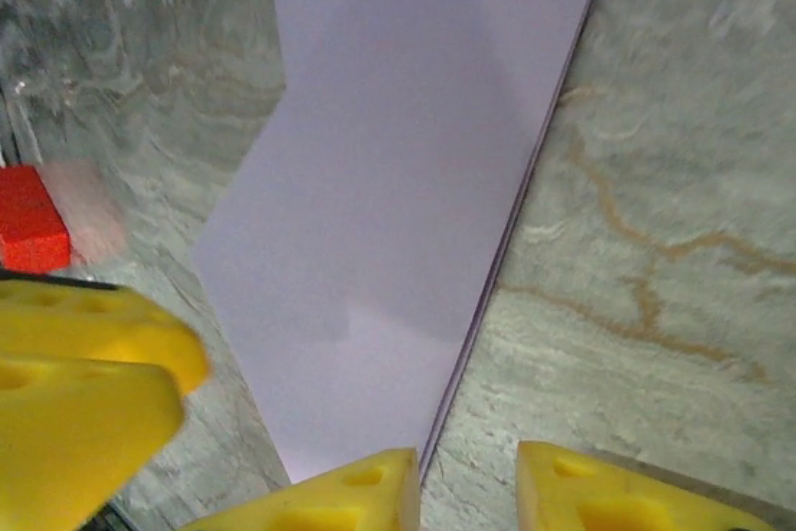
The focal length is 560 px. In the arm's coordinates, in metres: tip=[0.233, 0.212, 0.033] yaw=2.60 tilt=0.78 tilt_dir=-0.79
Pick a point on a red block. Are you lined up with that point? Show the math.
Red block: at (33, 230)
Where the gripper would land if lowered straight down: (538, 425)
Gap right in the image ≈ -0.324 m
Gap up in the image ≈ -0.002 m
Image right, in the arm's axes = (cos(yaw), sin(yaw)) = (cos(2.60), sin(2.60)) = (-0.857, 0.516)
Image up, in the arm's axes = (-sin(yaw), cos(yaw)) = (-0.516, -0.857)
Move = gap right × image right + gap up × image up = -0.324 × (-0.857, 0.516) + (-0.002) × (-0.516, -0.857) = (0.279, -0.165) m
Goal = tip + move = (0.233, 0.212) + (0.279, -0.165) = (0.512, 0.047) m
Distance to move = √(0.279² + (-0.165)²) = 0.324 m
Lined up (within 0.02 m)? 0.324 ≥ 0.02, so no
